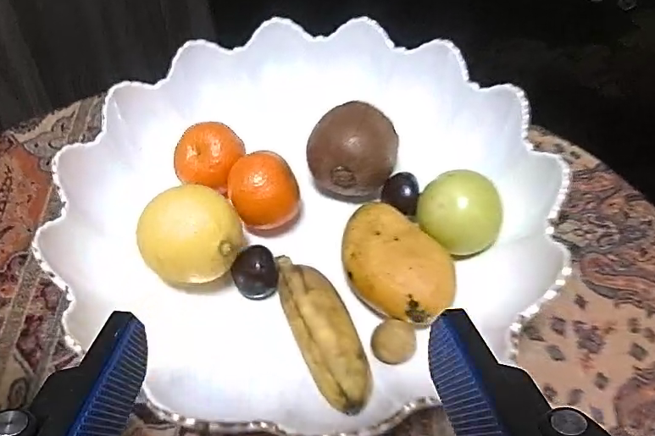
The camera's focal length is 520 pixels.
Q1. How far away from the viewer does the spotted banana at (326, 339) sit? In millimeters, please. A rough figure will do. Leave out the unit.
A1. 233

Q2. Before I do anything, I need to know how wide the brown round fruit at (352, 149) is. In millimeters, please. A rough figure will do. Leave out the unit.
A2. 54

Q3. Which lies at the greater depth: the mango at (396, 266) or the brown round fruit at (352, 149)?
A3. brown round fruit

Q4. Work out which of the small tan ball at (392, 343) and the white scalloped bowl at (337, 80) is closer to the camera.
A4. small tan ball

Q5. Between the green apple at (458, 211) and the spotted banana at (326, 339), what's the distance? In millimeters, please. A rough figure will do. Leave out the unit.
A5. 98

